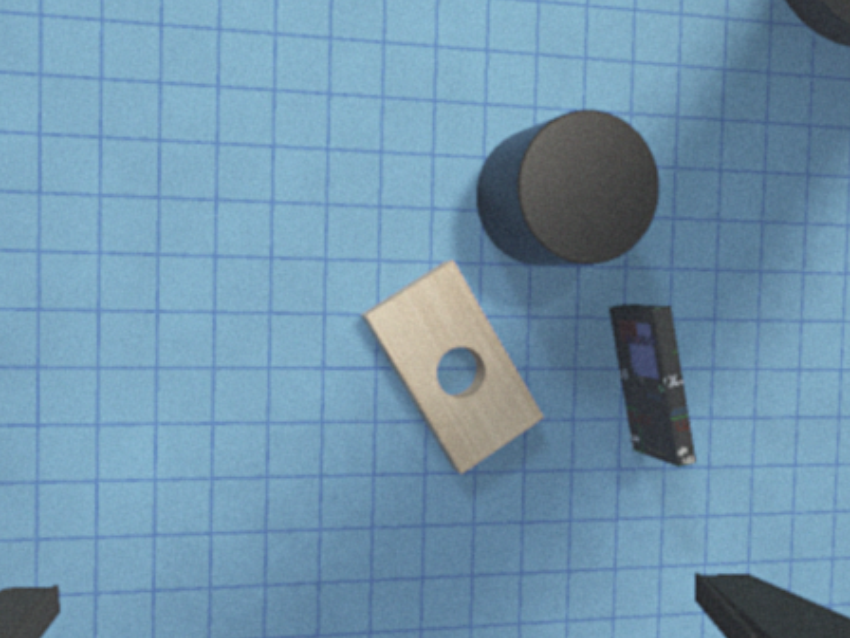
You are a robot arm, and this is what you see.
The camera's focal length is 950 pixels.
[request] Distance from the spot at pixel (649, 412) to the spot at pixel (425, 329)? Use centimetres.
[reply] about 9.0 centimetres
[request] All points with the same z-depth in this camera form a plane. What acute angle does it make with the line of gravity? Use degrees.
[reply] about 73 deg
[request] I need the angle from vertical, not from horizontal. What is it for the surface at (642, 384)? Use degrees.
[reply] about 0 deg
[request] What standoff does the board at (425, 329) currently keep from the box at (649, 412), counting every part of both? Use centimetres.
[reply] about 3.7 centimetres
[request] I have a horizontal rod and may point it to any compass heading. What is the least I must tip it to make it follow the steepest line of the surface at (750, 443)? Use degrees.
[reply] about 0 deg
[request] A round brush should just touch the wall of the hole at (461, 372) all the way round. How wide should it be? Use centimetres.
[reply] about 1.9 centimetres
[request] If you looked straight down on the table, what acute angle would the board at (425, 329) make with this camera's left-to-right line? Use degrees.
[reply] about 59 deg
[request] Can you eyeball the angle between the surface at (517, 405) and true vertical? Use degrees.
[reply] about 90 deg
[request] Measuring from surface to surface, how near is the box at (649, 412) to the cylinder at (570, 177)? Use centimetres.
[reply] about 2.5 centimetres
